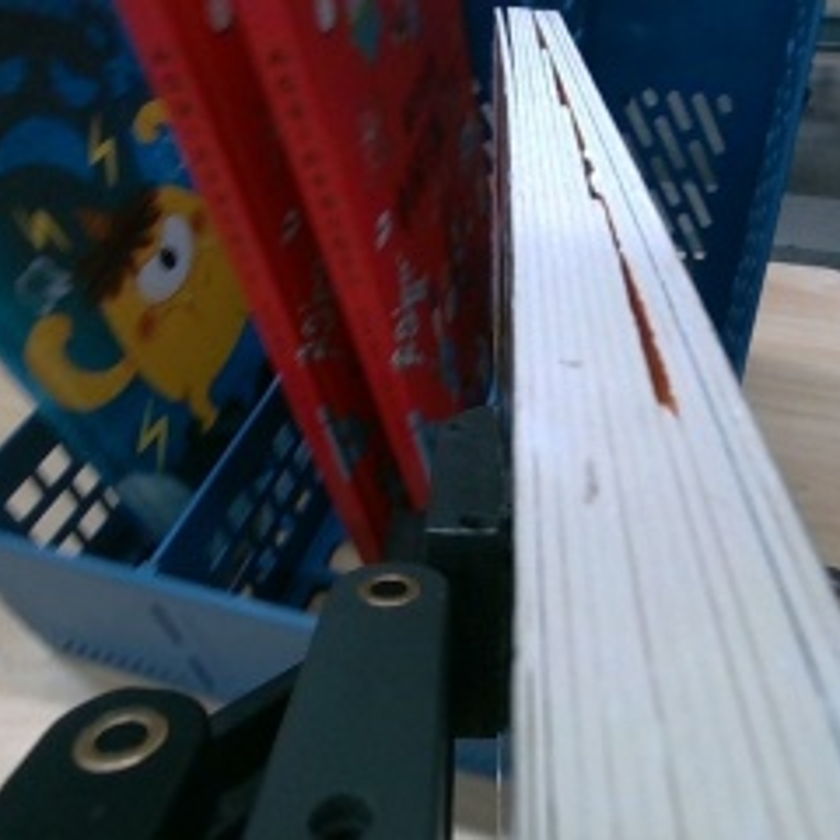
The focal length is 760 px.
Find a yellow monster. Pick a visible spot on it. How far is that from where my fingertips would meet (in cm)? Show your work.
Where the fingertips would meet: pixel (551, 464), depth ≈ 11.2 cm
Yellow monster: pixel (155, 274), depth ≈ 27.6 cm
Ahead = object depth − fingertip depth = 27.6 − 11.2 = 16.4 cm
Right of the fingertips ≈ -13.1 cm
Down from the fingertips ≈ -5.9 cm
Total distance = √(ahead² + right² + down²) = √(16.4² + (-13.1)² + (-5.9)²) = 21.8 cm
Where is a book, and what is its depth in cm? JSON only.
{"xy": [190, 50], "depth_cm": 16.9}
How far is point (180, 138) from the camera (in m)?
0.182
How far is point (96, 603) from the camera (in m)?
0.252
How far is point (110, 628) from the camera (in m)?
0.266
